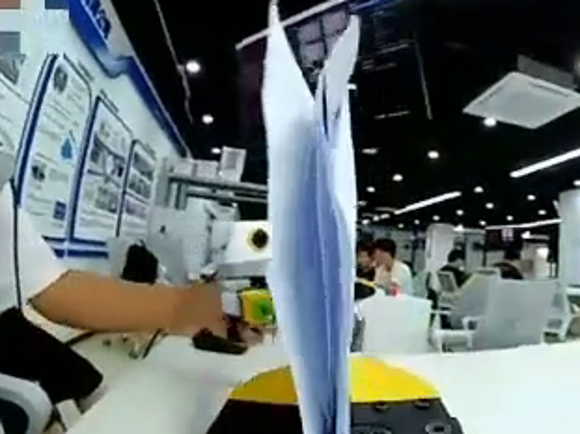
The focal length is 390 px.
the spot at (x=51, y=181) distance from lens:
213.8 cm
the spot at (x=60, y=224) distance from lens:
233.0 cm
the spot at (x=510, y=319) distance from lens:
189.6 cm
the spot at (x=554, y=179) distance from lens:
510.4 cm
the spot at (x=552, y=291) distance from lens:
174.2 cm
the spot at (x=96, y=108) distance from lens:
264.8 cm
